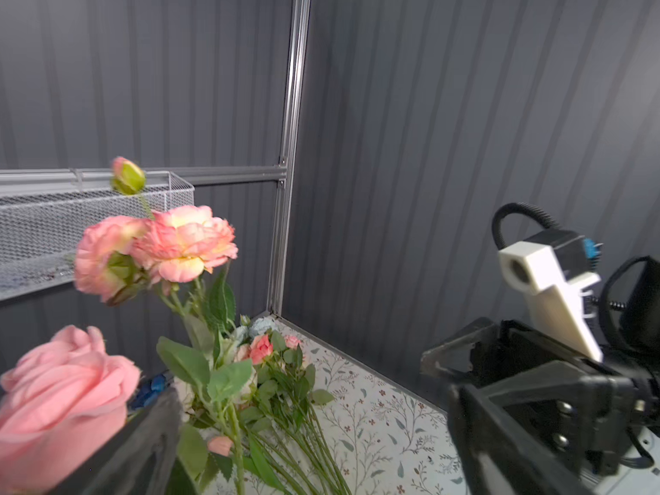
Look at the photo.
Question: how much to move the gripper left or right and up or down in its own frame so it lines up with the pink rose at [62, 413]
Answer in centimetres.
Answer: left: 11.1 cm; down: 3.4 cm

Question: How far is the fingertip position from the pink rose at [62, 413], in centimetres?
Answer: approx. 11.8 cm

